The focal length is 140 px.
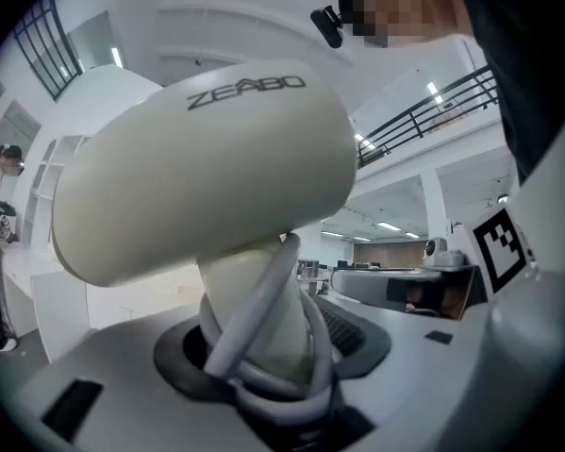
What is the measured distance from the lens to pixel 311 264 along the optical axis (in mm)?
4418

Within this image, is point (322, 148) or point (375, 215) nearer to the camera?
point (322, 148)

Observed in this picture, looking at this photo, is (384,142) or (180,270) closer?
(180,270)

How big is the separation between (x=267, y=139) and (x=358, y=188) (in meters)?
2.892

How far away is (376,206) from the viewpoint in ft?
10.336

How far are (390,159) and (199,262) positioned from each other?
8.554 ft

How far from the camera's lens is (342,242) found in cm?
535.5

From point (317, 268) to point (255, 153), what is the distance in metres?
4.820

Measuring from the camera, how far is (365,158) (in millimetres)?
2582

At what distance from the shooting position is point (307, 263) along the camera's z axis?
435.3 cm

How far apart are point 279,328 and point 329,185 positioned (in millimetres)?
75

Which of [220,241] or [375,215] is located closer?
[220,241]

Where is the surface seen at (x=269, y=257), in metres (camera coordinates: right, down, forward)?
(-0.006, 0.015, 0.068)

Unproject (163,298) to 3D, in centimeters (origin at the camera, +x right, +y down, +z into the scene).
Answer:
(-79.3, 49.4, 70.9)

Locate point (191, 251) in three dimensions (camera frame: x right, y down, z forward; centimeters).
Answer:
(-4.2, 1.2, 5.8)

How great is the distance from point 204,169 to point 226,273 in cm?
4.7

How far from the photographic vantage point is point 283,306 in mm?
67

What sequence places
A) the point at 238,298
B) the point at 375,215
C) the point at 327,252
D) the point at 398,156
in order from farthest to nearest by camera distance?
the point at 327,252, the point at 375,215, the point at 398,156, the point at 238,298

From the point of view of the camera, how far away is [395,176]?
1.786 metres

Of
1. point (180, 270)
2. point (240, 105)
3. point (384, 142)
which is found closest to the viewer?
point (240, 105)

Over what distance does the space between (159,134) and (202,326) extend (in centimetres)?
8.9

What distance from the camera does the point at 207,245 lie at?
0.194 ft

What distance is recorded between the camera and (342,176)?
0.065 metres
